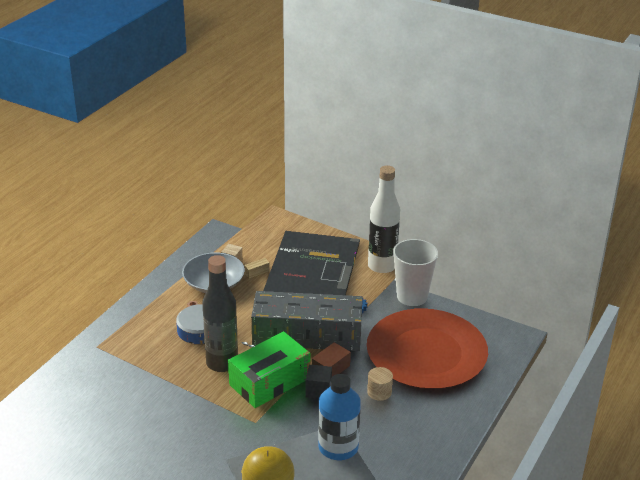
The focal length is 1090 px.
The box at x=268, y=369 — depth? Answer: 190 cm.
Distance of the cup at x=414, y=270 from the lens? Answer: 209 cm.
Please compare the plate at x=427, y=348 and the bottle at x=339, y=419 and say which is nearer to the camera. Answer: The bottle.
Straight-line distance, the cup at x=414, y=270 to the plate at x=427, y=348? Answer: 15 cm.
The point at x=569, y=317 closer than 500 cm to the lens? Return a boolean. Answer: True
How far back from the lens is the point at x=411, y=373? Answer: 198 cm.
